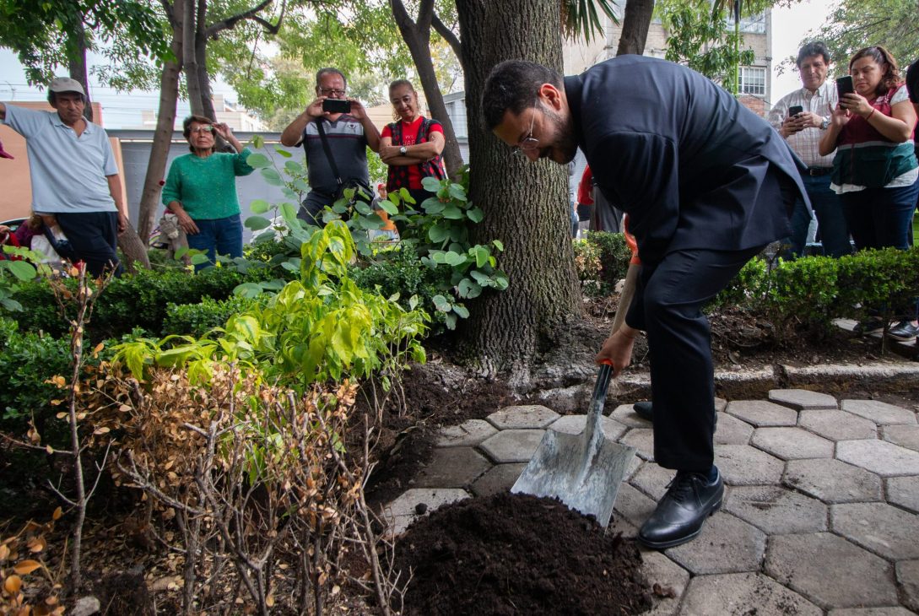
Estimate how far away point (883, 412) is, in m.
3.12
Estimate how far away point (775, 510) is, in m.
2.25
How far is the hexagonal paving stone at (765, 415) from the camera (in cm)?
315.6
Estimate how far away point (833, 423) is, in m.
2.98
